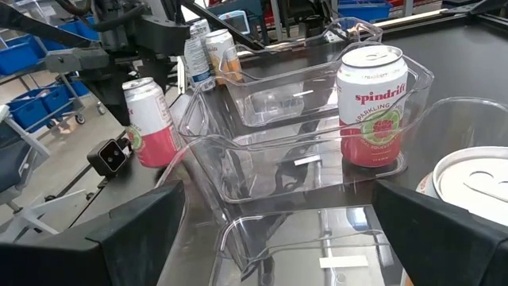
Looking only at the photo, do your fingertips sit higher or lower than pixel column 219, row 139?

lower

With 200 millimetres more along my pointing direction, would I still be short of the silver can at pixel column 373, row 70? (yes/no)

no

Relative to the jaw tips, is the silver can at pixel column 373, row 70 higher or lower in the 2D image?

higher

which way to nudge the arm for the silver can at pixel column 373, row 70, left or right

right

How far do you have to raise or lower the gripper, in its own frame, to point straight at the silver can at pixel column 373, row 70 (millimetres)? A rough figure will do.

37 millimetres up

